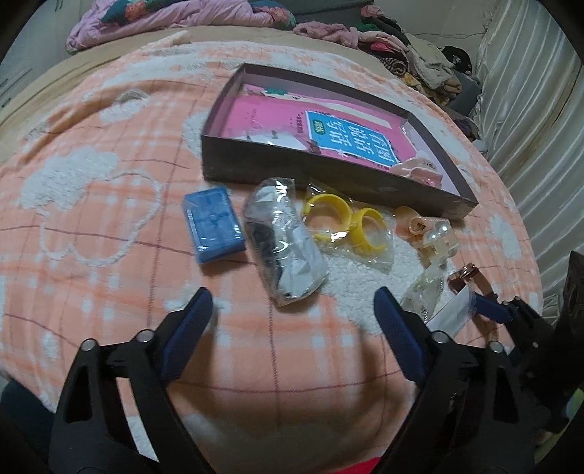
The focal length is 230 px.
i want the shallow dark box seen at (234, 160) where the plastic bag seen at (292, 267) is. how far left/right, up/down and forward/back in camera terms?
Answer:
4.2 centimeters right, 7.1 centimeters down, 2.7 centimeters back
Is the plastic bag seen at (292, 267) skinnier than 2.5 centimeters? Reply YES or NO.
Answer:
NO
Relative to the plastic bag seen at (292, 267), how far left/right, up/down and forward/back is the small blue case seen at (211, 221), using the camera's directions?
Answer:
4.7 centimeters left, 2.6 centimeters up, 0.0 centimeters forward
